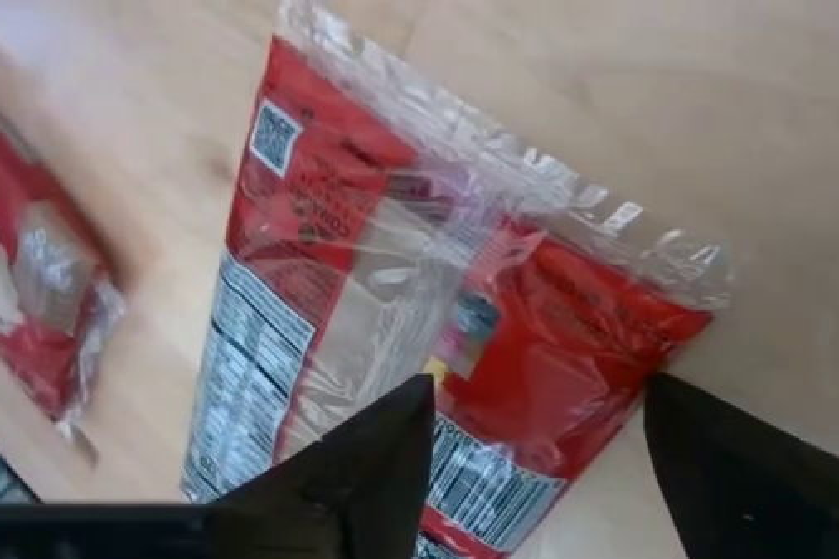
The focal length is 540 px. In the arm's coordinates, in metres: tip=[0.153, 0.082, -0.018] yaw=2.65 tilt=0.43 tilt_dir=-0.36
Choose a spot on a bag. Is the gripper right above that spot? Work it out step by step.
Bag: at (435, 315)
Going straight down, the gripper lands at: (537, 394)
Error right in the picture ≈ -0.015 m
Error up in the picture ≈ 0.020 m
Picture right, in the arm's axes = (cos(yaw), sin(yaw)) = (cos(2.65), sin(2.65)) = (-0.882, 0.472)
Picture up, in the arm's axes = (-sin(yaw), cos(yaw)) = (-0.472, -0.882)
Move = error right × picture right + error up × picture up = -0.015 × (-0.882, 0.472) + 0.020 × (-0.472, -0.882) = (0.004, -0.025) m
Target = tip + move = (0.153, 0.082) + (0.004, -0.025) = (0.157, 0.057) m
Length of the move = √(0.004² + (-0.025)²) = 0.025 m
Lined up (within 0.02 m)? 0.025 ≥ 0.02, so no
